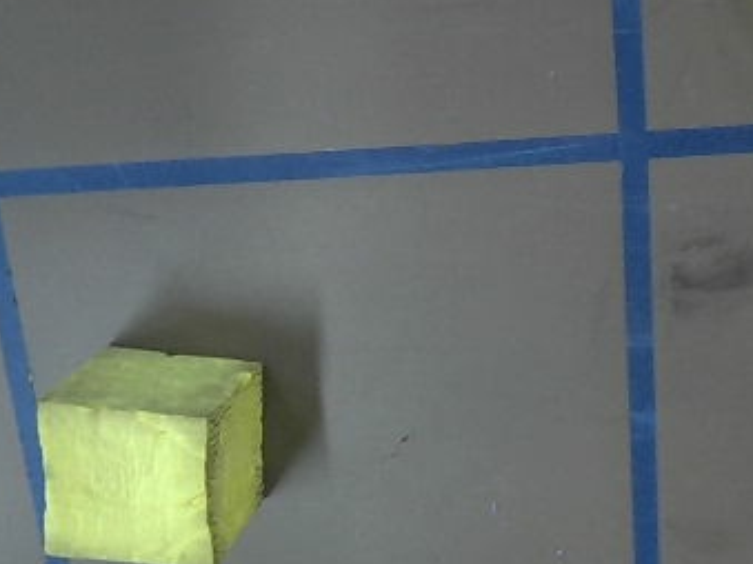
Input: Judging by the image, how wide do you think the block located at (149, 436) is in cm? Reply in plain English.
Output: Best guess: 8 cm.
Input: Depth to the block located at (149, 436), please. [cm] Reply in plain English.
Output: Close to 35 cm.
